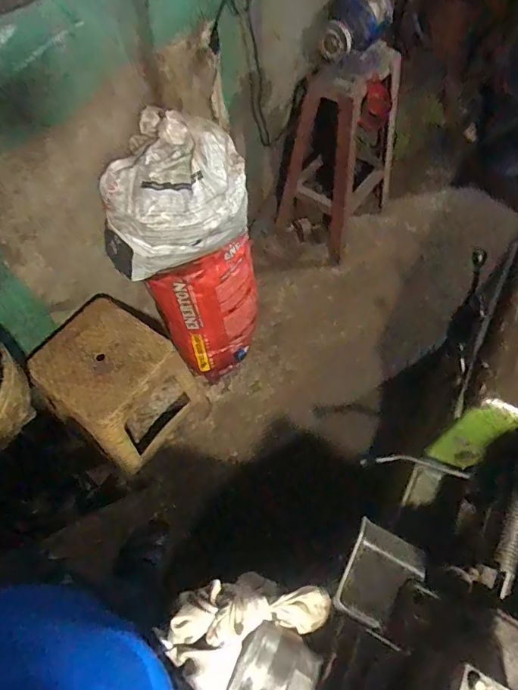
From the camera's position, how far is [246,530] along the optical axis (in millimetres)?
1458

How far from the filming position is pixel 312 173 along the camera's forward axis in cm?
193.6

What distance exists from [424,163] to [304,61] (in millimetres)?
755

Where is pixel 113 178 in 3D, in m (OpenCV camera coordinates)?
(-0.355, -0.408, 1.124)

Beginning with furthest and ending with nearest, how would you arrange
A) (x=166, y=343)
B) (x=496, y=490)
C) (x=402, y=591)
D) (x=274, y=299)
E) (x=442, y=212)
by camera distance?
(x=442, y=212), (x=274, y=299), (x=166, y=343), (x=496, y=490), (x=402, y=591)

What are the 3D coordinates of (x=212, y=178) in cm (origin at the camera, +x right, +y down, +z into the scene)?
(-11.8, -42.2, 116.7)

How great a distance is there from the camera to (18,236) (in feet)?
3.572

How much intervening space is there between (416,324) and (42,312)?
1.498 meters

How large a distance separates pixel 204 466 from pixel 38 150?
3.545 feet

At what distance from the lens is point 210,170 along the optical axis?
1167 millimetres

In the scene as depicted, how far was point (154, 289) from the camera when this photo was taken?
4.549 feet

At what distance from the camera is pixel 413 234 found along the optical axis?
2049mm

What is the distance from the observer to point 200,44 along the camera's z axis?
1150 mm

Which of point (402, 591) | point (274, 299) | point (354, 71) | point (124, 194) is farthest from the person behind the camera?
point (274, 299)

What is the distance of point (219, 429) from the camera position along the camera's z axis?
163.6 centimetres

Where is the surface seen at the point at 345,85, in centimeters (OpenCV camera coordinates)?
(26.6, -79.4, 140.8)

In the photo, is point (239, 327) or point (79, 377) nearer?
point (79, 377)

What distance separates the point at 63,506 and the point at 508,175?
2397 mm

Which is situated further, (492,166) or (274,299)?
(492,166)

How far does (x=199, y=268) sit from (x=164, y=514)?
0.809 m

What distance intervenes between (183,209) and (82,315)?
407 millimetres

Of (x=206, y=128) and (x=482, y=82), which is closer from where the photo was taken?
(x=206, y=128)

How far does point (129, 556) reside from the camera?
142.0 centimetres
